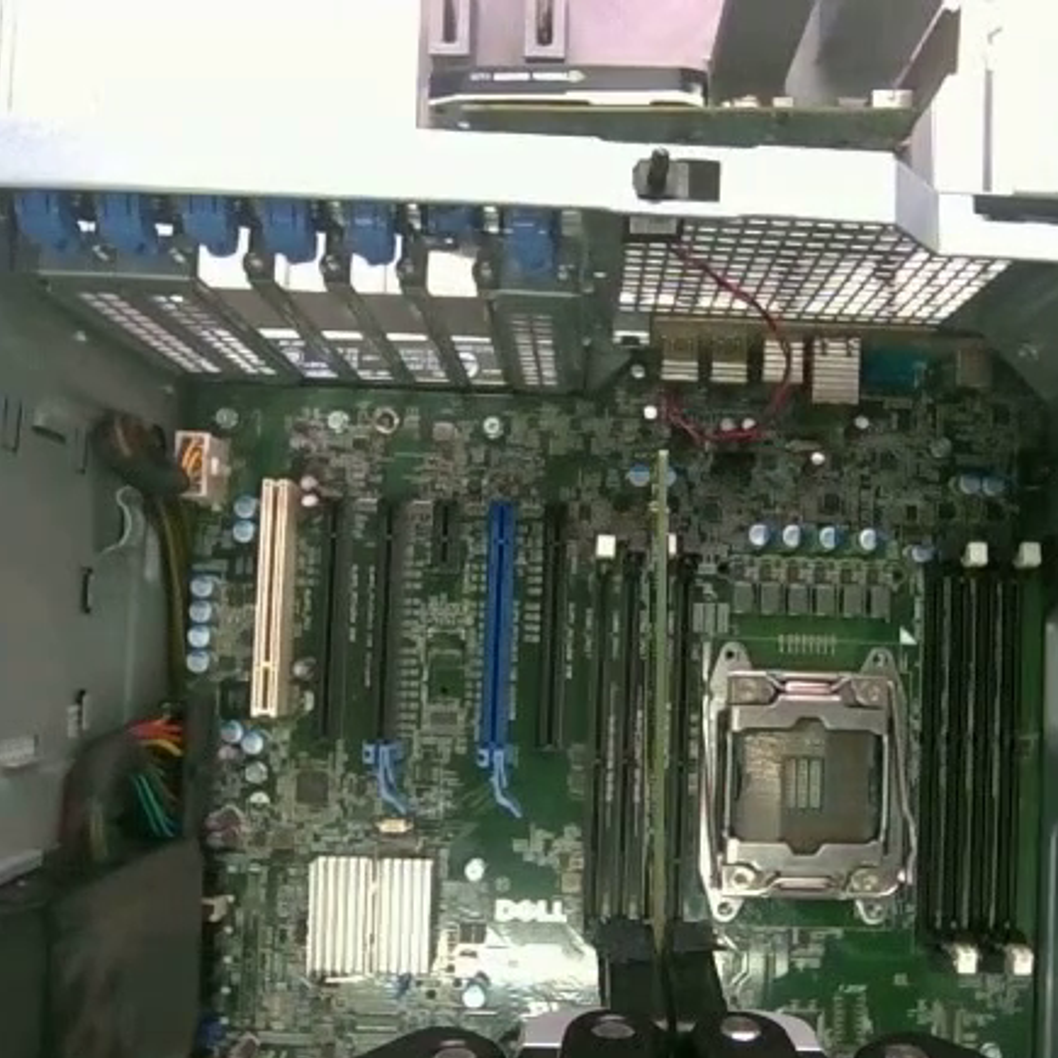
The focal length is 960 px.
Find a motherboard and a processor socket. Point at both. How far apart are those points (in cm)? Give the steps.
Motherboard: at (553, 662), depth ≈ 35.0 cm
Processor socket: at (801, 747), depth ≈ 35.5 cm
Offset across the image ≈ 9.7 cm
Depth offset = 35.5 - 35.0 = 0.5 cm
Straight-line distance = sqrt(offset across the image^2 + depth offset^2) = sqrt(9.7^2 + 0.5^2) = 9.7 cm
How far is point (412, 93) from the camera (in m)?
0.38
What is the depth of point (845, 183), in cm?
21.4
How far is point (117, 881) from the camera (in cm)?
27.2
